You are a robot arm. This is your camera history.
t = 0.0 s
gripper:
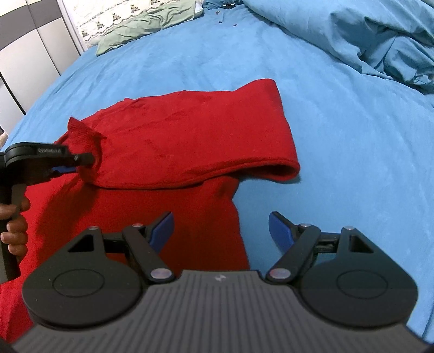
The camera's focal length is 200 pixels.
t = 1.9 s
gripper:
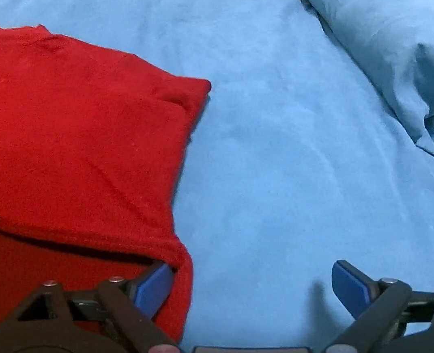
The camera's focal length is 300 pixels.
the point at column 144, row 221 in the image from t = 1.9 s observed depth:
15.0 centimetres.
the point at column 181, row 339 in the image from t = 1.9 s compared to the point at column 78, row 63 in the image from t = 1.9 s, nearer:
The point at column 181, row 339 in the image from t = 1.9 s.
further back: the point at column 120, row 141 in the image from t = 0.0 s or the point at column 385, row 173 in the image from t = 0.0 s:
The point at column 120, row 141 in the image from t = 0.0 s.
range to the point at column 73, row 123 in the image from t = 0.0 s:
22.9 centimetres.
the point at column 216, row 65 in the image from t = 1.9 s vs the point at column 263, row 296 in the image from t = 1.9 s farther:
The point at column 216, row 65 in the image from t = 1.9 s.
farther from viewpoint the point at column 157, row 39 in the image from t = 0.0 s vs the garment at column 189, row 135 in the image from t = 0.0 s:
The point at column 157, row 39 in the image from t = 0.0 s.
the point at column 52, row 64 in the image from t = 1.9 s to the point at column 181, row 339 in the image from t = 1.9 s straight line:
23.3 centimetres.
